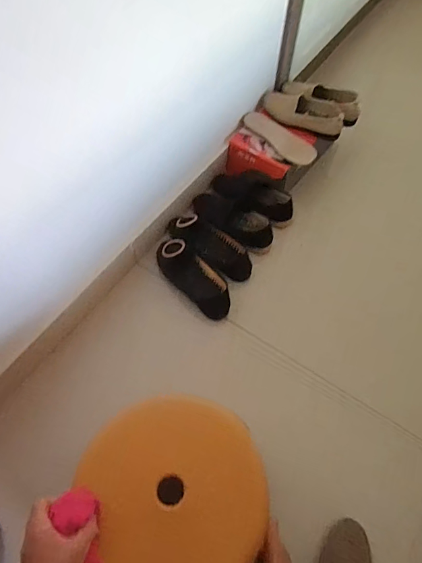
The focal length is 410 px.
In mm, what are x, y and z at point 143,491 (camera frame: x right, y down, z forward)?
(-89, 275, 538)

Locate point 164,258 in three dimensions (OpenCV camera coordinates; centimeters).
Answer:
(-11.1, -5.4, 98.9)

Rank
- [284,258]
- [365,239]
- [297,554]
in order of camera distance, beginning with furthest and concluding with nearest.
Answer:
1. [365,239]
2. [284,258]
3. [297,554]

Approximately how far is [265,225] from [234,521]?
66.3 centimetres

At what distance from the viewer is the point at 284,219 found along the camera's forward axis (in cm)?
107.8

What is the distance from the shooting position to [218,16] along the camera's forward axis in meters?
0.84

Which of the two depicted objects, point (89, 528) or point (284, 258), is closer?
point (89, 528)

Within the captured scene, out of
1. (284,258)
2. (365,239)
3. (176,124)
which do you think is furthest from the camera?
(365,239)

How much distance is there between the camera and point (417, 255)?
3.986 feet

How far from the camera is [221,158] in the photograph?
1.12 meters

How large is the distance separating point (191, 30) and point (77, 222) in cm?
44.1

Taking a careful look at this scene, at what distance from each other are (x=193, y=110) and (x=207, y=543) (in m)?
0.84

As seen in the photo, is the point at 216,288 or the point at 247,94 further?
the point at 247,94

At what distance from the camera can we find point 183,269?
979 mm

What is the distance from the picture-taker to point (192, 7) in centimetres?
78.4

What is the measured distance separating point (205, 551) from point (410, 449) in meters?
0.52

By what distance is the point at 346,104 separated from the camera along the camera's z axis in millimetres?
1088

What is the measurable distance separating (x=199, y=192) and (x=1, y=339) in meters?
0.60

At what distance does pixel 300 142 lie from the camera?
107.1 cm

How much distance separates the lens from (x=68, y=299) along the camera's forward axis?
857mm

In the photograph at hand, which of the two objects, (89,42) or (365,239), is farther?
(365,239)

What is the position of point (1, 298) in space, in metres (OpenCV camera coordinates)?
(-0.376, 0.031, 0.737)

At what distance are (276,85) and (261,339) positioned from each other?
0.76 meters
